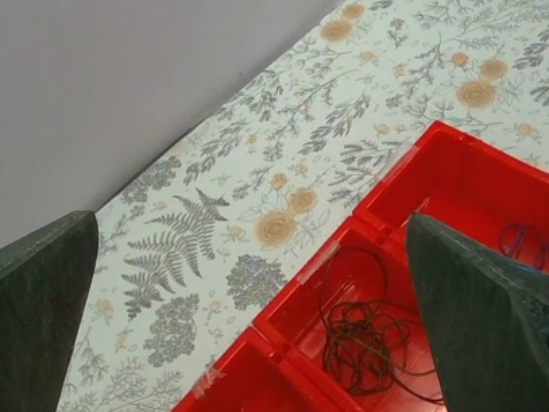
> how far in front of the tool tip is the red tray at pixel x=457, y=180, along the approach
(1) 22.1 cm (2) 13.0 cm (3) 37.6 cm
(1)
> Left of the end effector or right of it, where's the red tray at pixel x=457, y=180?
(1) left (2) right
(2)
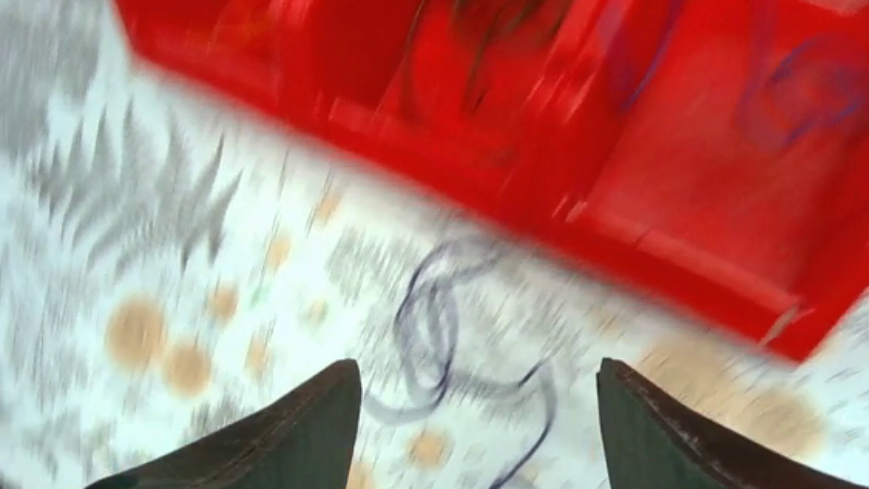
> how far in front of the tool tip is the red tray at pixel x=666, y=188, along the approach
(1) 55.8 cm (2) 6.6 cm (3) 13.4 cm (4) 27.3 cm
(3)
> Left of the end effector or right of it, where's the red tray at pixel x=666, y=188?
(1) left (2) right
(2)
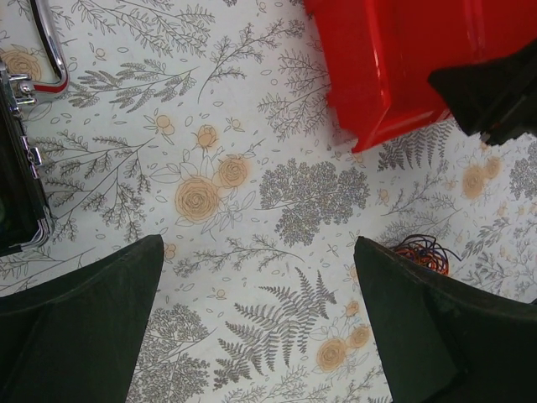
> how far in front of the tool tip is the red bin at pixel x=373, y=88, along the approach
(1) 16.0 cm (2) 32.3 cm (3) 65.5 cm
(1)
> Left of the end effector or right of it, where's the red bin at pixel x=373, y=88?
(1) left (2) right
(2)
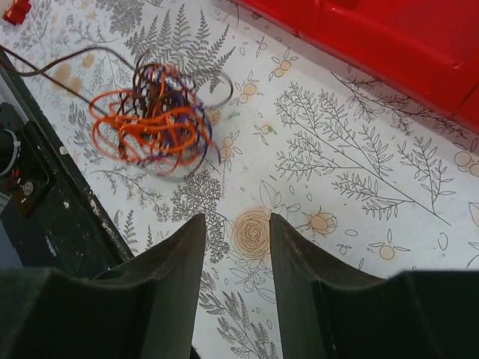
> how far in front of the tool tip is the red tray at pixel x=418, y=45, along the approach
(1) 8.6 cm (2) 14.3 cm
(1)
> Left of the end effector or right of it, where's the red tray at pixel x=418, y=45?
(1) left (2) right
(2)
